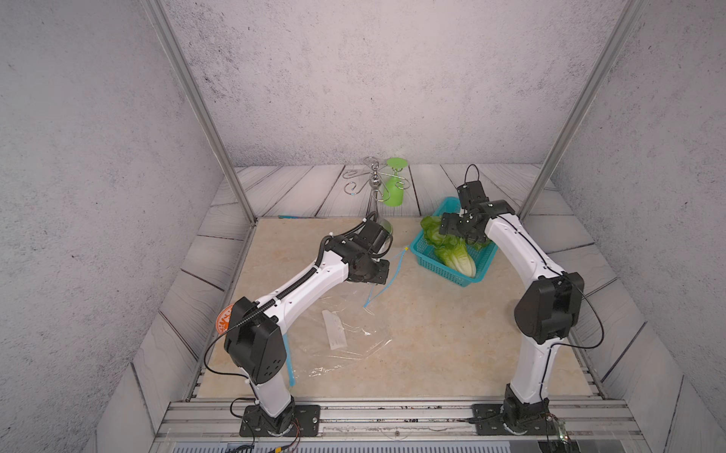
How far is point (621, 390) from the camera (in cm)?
78.4
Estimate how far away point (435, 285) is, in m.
1.018
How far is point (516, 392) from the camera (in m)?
0.649
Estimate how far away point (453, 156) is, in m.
1.056
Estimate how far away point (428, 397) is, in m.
0.801
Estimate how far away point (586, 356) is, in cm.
90.3
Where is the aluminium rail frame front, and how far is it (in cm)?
(624, 432), 72.6 cm
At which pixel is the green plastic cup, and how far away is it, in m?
(393, 190), 1.083 m
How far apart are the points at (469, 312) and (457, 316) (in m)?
0.047
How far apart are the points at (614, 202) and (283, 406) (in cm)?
100.8
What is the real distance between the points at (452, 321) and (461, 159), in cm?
58.8
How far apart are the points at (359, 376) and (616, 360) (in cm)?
72.6
